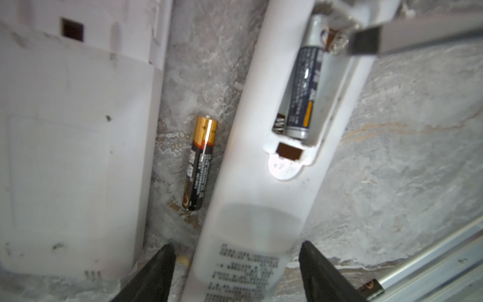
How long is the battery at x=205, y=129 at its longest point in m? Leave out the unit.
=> 0.044
